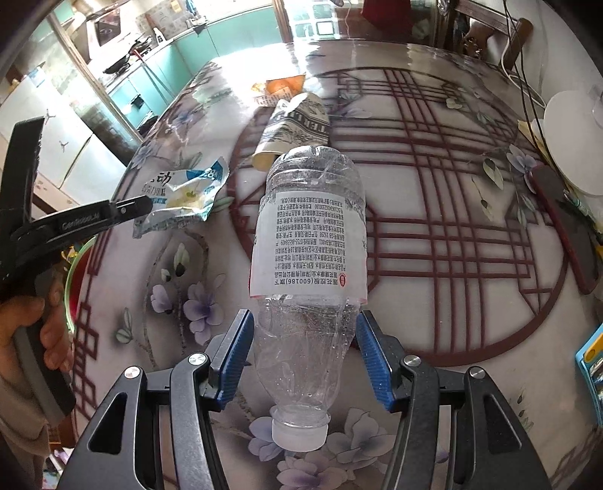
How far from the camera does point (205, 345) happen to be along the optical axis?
0.549 ft

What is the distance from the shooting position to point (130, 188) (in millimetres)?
271

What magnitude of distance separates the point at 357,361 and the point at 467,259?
0.390 ft

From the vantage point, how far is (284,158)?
124 mm

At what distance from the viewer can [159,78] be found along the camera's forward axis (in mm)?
1443

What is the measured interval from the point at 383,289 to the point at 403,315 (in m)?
0.024

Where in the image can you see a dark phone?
(565, 226)

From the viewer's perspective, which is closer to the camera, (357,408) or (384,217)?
(357,408)

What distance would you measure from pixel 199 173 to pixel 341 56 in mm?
364

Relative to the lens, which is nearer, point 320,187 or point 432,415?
point 432,415

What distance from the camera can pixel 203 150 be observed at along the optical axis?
0.852 feet

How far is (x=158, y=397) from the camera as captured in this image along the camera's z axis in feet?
0.198

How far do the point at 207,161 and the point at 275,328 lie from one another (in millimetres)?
231

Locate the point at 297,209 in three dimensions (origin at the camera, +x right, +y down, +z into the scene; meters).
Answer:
(-0.002, -0.022, 0.109)

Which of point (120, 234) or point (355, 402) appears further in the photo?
point (120, 234)

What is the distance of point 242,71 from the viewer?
354 millimetres

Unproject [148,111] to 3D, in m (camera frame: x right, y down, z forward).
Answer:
(-1.375, -1.281, 1.451)

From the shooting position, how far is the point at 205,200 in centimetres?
19.1

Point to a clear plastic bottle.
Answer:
[309,241]
